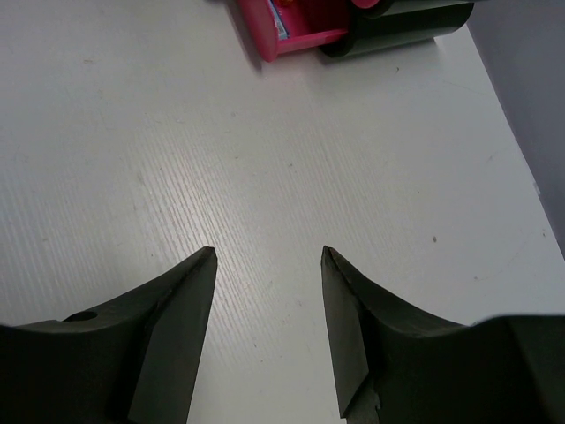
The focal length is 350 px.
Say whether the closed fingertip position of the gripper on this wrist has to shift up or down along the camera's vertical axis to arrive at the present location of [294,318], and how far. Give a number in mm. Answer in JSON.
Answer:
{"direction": "down", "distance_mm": 72}

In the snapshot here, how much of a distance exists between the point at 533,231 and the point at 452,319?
0.199 m

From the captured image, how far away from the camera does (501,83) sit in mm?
499

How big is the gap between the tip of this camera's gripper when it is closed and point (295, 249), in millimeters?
167

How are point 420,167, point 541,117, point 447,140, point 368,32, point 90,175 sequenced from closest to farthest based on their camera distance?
point 90,175
point 368,32
point 420,167
point 447,140
point 541,117

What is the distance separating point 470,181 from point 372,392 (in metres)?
0.425

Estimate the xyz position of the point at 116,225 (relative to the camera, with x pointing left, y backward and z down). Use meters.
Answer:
(0.125, -0.260, 0.006)

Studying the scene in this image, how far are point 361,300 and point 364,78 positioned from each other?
0.357 m

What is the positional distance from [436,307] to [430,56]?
0.316 meters

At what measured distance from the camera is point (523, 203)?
0.464 metres

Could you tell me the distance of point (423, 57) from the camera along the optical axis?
43.7 centimetres

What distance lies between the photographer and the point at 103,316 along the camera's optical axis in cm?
7.5

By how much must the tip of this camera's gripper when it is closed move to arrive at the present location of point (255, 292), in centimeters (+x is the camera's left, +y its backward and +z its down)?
(1.7, -14.4, 4.7)

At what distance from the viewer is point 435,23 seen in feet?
1.275

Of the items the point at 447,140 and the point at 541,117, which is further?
the point at 541,117

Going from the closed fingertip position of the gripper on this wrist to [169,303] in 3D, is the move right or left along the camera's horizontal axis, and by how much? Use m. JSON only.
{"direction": "left", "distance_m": 0.023}

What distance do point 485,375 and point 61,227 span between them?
0.903 feet

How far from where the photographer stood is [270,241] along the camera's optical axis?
1.008 feet

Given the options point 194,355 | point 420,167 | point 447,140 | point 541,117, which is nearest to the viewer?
point 194,355

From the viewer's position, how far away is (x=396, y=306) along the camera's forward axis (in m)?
0.086

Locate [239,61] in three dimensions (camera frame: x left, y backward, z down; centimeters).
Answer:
(4.1, -33.0, -14.9)

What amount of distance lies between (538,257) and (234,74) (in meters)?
0.449

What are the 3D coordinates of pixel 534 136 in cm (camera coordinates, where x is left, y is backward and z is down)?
(-35.8, -48.5, -11.5)

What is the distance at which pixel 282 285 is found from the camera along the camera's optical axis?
0.997 ft

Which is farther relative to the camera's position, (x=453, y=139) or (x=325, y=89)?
(x=453, y=139)

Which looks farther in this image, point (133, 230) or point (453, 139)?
point (453, 139)

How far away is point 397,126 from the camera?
1.300 ft
